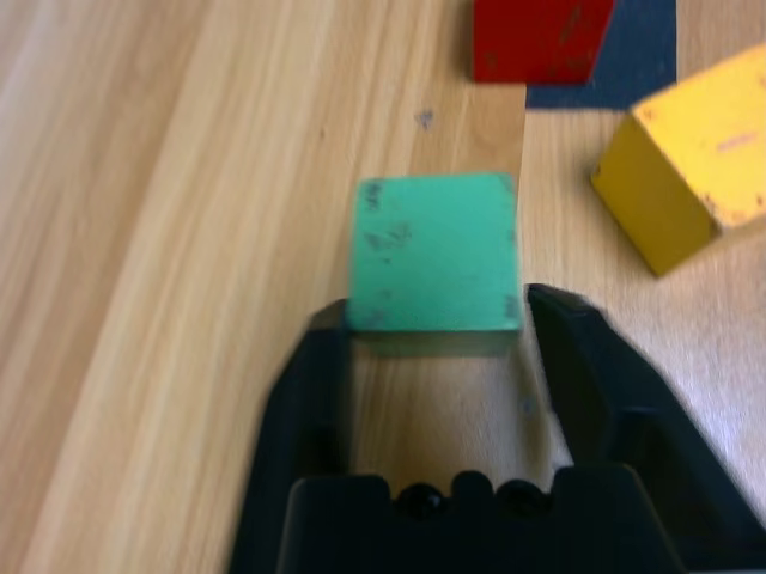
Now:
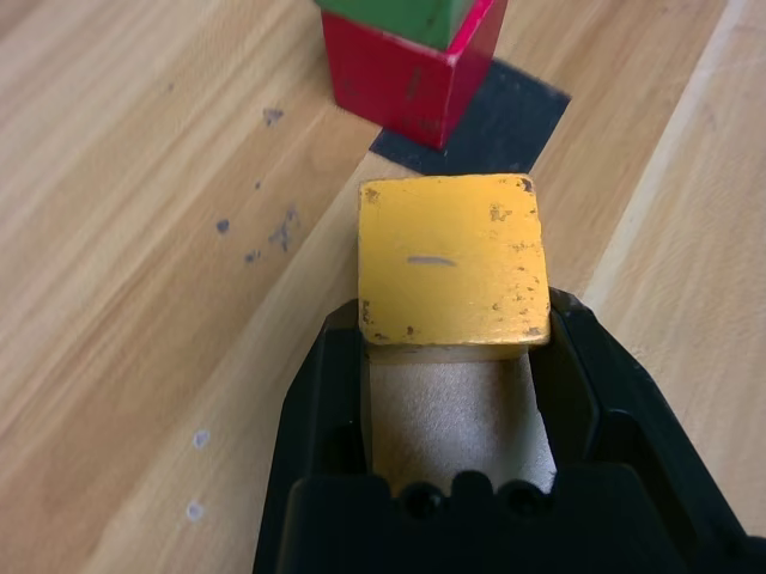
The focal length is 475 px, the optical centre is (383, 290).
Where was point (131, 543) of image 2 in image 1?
hidden
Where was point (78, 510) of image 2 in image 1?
hidden
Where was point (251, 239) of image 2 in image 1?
hidden
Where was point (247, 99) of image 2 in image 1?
[394, 114]
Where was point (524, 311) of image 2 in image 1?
moved
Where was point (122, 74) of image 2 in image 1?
[274, 142]
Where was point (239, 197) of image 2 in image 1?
hidden
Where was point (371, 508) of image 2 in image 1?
on the gripper
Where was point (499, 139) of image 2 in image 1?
[636, 47]
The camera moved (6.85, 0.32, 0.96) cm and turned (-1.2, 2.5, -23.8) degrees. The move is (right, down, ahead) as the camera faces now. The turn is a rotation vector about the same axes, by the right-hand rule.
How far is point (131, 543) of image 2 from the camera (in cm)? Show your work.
Same point in image 1: hidden, so can't triangulate
Depth by eye ≈ 12.0 cm
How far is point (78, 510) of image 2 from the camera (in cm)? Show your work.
Same point in image 1: hidden, so can't triangulate
Depth by eye ≈ 12.3 cm
